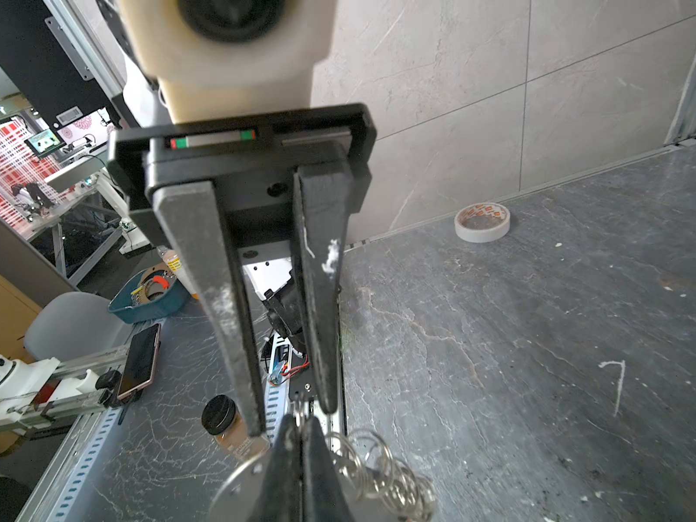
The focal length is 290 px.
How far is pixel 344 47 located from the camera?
0.544 m

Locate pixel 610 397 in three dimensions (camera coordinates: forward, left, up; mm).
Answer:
(369, -280, -139)

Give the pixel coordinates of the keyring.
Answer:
(380, 476)

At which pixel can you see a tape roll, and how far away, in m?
(481,222), 0.629 m

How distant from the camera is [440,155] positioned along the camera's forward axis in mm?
680

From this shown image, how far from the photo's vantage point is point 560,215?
23.19 inches

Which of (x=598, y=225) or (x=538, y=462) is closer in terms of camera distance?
(x=538, y=462)

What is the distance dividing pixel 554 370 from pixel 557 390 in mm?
25

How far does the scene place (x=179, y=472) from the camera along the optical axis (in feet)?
1.349

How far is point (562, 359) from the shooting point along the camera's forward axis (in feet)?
1.340

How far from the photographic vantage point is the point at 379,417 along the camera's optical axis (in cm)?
40.7

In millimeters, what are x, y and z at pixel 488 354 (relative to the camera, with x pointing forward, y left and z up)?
(435, -185, -119)

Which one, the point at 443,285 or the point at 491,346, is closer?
the point at 491,346

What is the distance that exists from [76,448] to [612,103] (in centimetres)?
120.9

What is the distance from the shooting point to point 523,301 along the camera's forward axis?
481 millimetres

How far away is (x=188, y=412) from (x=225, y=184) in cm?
53.3

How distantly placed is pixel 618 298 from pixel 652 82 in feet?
1.480

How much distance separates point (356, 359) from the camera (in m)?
0.481

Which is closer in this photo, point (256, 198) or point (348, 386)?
point (256, 198)
